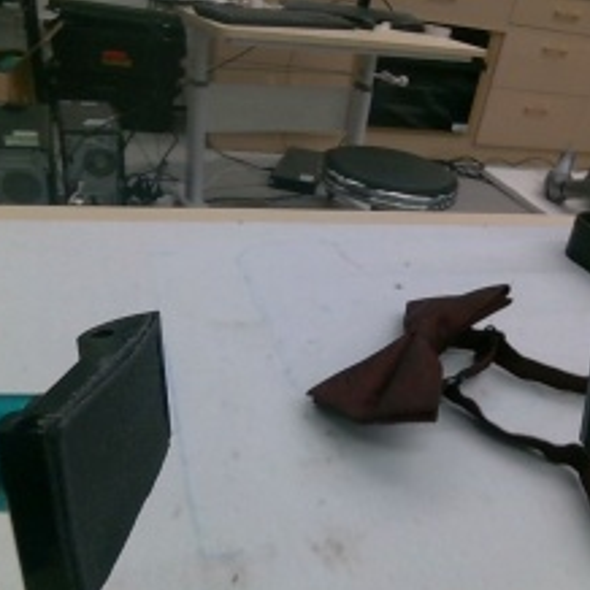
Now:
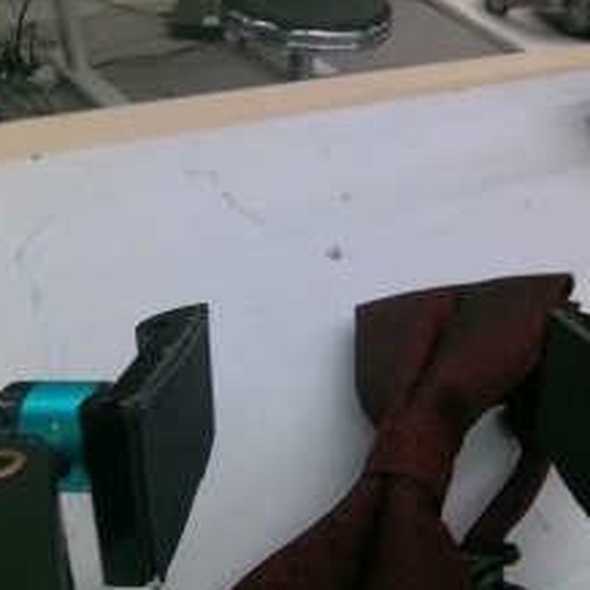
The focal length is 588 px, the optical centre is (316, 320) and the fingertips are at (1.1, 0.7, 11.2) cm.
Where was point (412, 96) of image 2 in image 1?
[453, 225]
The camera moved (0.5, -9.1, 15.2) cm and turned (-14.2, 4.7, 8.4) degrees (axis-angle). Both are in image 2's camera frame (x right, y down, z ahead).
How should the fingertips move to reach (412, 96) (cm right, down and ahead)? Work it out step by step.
Same point in image 1: (453, 225)
Lens distortion: small
Without the rotation = (453, 225) rotated by (14.2, -4.7, -8.4) degrees = (384, 52)
Disparity in y = 52 - 96 = -44 px
Pixels from centre = 52 - 320 = -268 px
Depth = (focal length * move down - pixels from centre * move ahead) / disparity = (588 * (-9.1) - (-268) * 15.2) / (-44) = (-5350.8 - (-4073.6)) / (-44) = -1277.2 / (-44) = 29.0 cm
Right of the camera = (x - centre x) * depth / focal length = (412 - 316) * 29.0 / 588 = 4.7 cm
Down from the camera = (y - centre y) * depth / focal length = (96 - 320) * 29.0 / 588 = -11.0 cm
From the fingertips = (right, down, depth) - fingertips = (4.7, -11.0, 29.0) - (1.1, 0.7, 11.2) = (3.6, -11.7, 17.8) cm
Between the fingers? no
